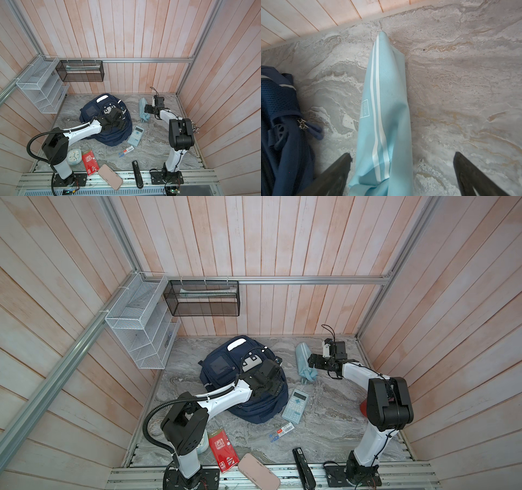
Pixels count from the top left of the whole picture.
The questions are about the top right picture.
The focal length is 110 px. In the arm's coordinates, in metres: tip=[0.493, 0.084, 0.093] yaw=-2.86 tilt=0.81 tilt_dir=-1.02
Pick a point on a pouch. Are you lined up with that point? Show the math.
Pouch: at (386, 110)
Going straight down, the gripper lands at: (414, 147)
Gap right in the picture ≈ -0.023 m
Gap up in the picture ≈ 0.043 m
Picture right, in the arm's axes = (cos(yaw), sin(yaw)) = (cos(-2.86), sin(-2.86)) = (-0.961, -0.278)
Picture up, in the arm's axes = (-sin(yaw), cos(yaw)) = (0.278, -0.961)
Move = gap right * picture right + gap up * picture up = -0.023 * (-0.961, -0.278) + 0.043 * (0.278, -0.961) = (0.034, -0.035) m
Goal = tip + move = (0.493, 0.084) + (0.034, -0.035) = (0.527, 0.049) m
Distance to move = sqrt(0.034^2 + (-0.035)^2) = 0.049 m
Lined up (within 0.02 m)? 0.049 >= 0.02, so no
